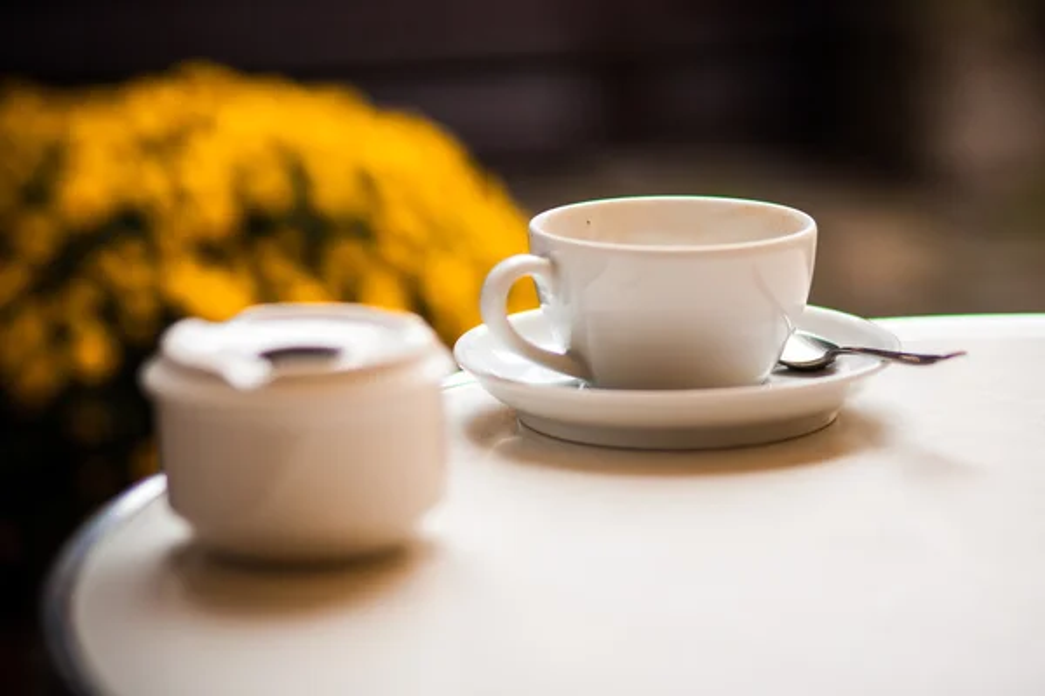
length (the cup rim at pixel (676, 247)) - 97 millimetres.
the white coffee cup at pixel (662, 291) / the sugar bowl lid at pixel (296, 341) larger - The white coffee cup.
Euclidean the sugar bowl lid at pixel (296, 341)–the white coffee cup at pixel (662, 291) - 142 millimetres.
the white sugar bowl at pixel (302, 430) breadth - 79 millimetres.
